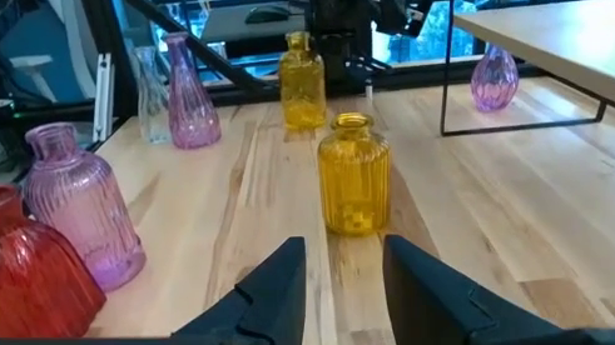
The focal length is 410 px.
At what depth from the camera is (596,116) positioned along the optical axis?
523mm

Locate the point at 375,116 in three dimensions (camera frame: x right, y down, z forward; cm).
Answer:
(9.9, -8.2, 60.2)

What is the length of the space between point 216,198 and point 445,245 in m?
0.23

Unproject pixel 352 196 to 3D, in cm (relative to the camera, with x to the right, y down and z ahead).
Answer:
(3.7, 2.0, 33.6)

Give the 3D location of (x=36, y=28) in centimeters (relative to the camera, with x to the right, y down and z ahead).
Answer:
(-111.6, -59.7, 168.2)

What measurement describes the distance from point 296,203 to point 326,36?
346 millimetres

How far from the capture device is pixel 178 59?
533 mm

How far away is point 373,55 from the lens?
734 millimetres

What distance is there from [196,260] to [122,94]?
45.6cm

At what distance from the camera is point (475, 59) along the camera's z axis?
0.74 meters

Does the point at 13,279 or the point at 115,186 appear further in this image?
the point at 115,186

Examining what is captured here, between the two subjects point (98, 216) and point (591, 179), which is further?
point (591, 179)

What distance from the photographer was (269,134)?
579 mm

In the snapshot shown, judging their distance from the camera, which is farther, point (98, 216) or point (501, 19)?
point (501, 19)

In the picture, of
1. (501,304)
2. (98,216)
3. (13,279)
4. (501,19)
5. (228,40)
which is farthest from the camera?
(228,40)

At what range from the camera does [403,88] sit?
0.71 meters

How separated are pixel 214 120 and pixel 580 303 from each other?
0.46 meters

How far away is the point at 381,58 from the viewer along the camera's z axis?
2.581ft

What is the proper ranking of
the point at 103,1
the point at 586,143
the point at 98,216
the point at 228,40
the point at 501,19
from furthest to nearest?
the point at 228,40 > the point at 103,1 > the point at 586,143 > the point at 501,19 > the point at 98,216

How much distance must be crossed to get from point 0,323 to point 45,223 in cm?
6.9

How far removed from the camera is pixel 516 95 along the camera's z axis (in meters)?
0.63

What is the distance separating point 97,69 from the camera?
2.187 feet

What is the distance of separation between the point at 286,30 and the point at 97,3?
0.49 m
